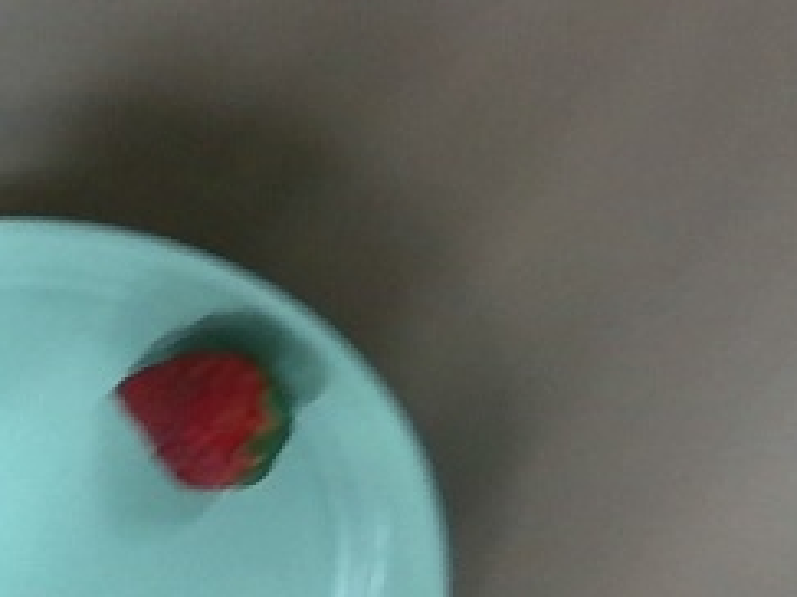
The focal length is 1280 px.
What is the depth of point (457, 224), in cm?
30.4
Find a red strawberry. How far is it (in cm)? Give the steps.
Position in the image: (211, 411)
Opposite edges: (174, 354), (258, 480)
Span in the image = sqrt((258 - 174)^2 + (480 - 354)^2) = 151 px
Real span ≈ 3.3 cm
Depth = focal length * real span / span in the image = 1280 * 3.3 / 151 = 28.0 cm
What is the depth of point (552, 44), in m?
0.295
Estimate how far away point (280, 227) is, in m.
0.292
